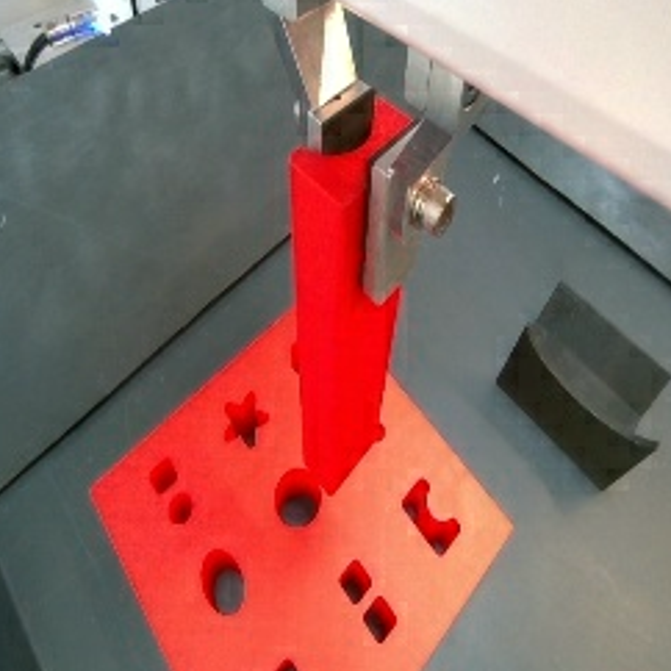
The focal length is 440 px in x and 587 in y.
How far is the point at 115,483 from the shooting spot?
329 mm

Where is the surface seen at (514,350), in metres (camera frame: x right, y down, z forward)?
(0.165, 0.011, 0.401)

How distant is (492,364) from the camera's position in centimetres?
44.8

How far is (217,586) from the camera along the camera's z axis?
33.9cm

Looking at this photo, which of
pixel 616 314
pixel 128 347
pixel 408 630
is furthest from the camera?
pixel 616 314

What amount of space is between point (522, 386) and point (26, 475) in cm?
45.6

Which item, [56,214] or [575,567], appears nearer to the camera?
[575,567]

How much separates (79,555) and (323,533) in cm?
20.7

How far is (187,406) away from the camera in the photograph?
359 millimetres

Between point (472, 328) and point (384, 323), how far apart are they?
30.7cm

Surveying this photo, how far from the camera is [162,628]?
0.953 feet

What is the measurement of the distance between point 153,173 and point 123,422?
0.669 feet

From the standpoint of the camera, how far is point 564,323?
1.475 feet

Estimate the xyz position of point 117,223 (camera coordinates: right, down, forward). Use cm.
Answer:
(-22.5, -8.7, 44.6)

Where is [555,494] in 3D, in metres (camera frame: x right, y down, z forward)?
(0.201, 0.109, 0.393)

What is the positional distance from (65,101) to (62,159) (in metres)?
0.07

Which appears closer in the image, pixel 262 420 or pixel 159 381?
pixel 262 420

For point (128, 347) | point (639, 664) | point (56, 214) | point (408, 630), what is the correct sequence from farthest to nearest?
point (56, 214), point (128, 347), point (639, 664), point (408, 630)

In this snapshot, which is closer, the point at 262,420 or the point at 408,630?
the point at 408,630

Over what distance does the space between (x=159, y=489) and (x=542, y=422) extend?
13.60 inches

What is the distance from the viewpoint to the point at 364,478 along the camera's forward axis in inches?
13.35

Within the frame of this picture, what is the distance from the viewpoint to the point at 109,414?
40.6cm

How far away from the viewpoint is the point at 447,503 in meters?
0.34
